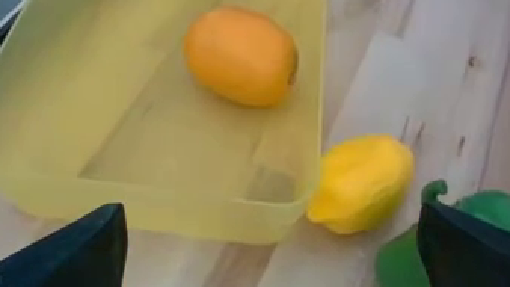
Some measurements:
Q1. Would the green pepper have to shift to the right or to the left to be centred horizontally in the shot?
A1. left

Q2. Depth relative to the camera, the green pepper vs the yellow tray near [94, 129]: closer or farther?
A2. closer

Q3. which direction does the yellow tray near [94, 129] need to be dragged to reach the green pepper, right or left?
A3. right

